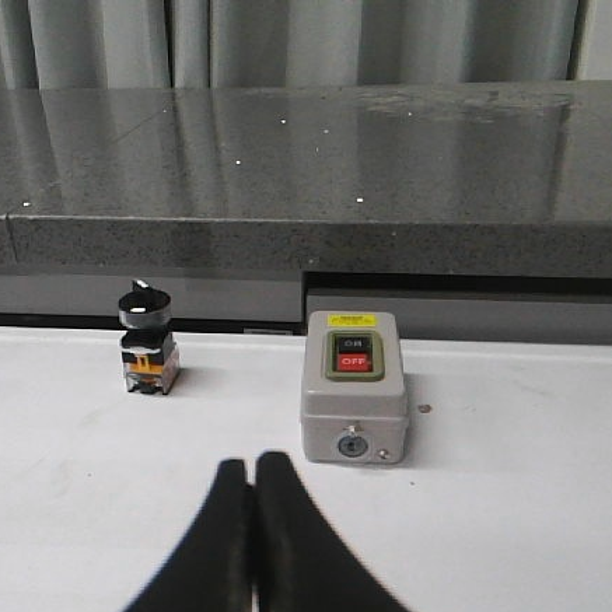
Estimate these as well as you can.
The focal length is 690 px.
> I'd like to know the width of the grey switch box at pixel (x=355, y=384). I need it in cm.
It measures about 5.7 cm.
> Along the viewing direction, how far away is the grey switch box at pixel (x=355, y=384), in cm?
I'd estimate 38.1 cm.
